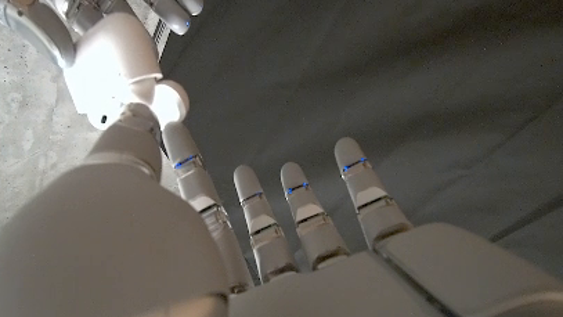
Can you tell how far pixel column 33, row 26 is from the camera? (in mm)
144 millimetres
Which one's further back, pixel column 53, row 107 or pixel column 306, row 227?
pixel column 53, row 107
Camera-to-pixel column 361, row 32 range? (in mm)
514 millimetres
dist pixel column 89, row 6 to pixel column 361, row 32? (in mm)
414 millimetres
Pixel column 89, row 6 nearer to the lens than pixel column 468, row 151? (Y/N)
Y
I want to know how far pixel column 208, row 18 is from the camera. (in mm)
705 millimetres
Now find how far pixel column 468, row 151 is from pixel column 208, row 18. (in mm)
558 millimetres
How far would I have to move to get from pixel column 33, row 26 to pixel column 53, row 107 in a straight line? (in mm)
813 millimetres
